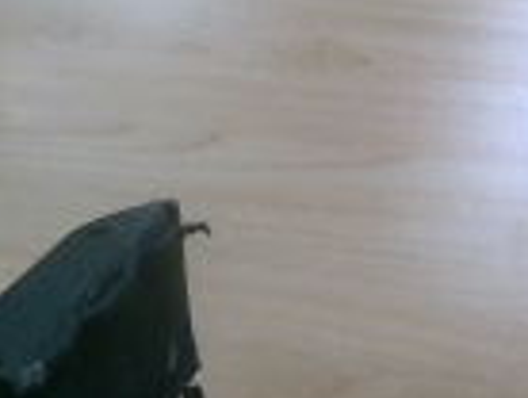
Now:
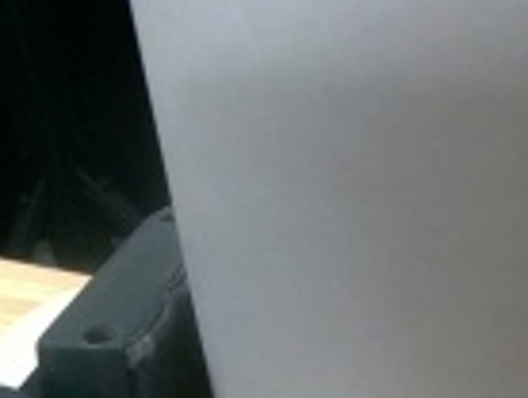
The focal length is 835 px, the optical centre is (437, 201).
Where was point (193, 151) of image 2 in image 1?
out of view
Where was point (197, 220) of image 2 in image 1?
out of view
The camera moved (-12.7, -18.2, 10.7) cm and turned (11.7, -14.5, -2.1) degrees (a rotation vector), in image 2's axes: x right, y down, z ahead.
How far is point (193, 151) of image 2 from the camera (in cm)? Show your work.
In image 1: out of view, so can't triangulate
Estimated depth ~ 5.7 cm
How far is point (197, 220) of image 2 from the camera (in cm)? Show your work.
In image 1: out of view, so can't triangulate
Estimated depth ~ 6.1 cm
